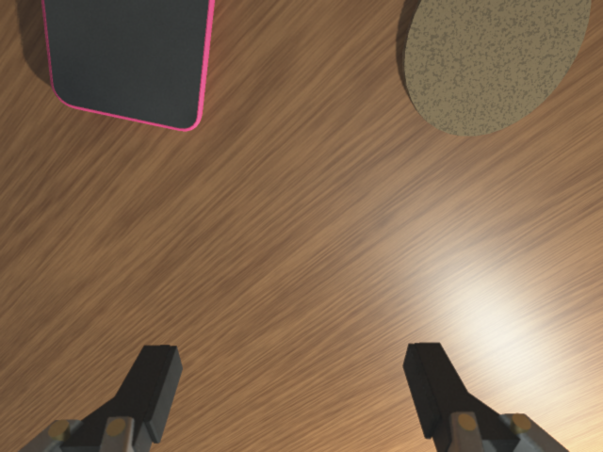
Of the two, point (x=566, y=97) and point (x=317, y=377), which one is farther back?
point (x=317, y=377)
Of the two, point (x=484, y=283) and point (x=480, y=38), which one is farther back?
point (x=484, y=283)
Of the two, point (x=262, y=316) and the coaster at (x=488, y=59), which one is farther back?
point (x=262, y=316)
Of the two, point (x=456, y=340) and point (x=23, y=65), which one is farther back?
point (x=456, y=340)
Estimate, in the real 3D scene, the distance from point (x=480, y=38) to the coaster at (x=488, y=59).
14 mm
